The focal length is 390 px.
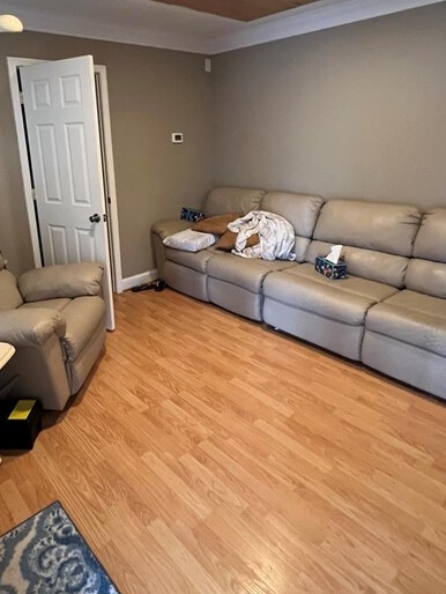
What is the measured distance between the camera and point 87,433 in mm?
2151

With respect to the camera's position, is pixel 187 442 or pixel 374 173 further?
pixel 374 173

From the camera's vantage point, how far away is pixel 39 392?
7.03 feet

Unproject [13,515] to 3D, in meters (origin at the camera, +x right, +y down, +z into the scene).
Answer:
(-0.92, 0.93, 1.72)

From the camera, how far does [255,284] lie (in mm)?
3144

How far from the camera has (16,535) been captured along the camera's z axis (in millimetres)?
1641

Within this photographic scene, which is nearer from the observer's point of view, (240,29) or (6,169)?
(6,169)

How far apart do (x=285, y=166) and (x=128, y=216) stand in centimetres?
163

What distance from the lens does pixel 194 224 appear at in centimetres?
380

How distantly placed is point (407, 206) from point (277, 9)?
6.07 ft

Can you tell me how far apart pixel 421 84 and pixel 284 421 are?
252cm

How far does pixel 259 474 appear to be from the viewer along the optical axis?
1.99m

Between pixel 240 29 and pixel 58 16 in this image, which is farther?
pixel 240 29

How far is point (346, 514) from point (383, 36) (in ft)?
10.3

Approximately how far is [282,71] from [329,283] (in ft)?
6.83

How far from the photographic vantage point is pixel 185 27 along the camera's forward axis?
10.5 feet

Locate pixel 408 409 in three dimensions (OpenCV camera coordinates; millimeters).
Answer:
(1019, 602, 2456)

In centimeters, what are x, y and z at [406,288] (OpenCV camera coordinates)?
(127, -10, 294)

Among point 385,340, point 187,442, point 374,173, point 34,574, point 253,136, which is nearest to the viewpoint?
point 34,574

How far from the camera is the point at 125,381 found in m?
2.57

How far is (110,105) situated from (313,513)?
3318 millimetres

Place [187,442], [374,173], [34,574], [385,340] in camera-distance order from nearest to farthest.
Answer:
[34,574], [187,442], [385,340], [374,173]

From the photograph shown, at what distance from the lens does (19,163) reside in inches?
112
